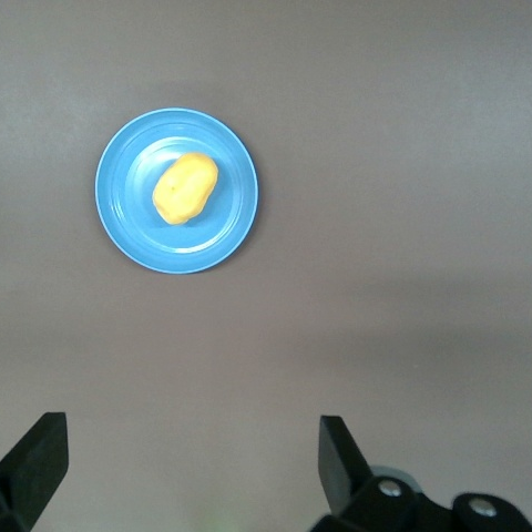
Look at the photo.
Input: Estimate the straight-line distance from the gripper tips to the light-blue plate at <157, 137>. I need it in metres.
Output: Approximately 0.429 metres
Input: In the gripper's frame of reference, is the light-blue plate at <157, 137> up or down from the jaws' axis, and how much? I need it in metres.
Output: Up: 0.176 metres
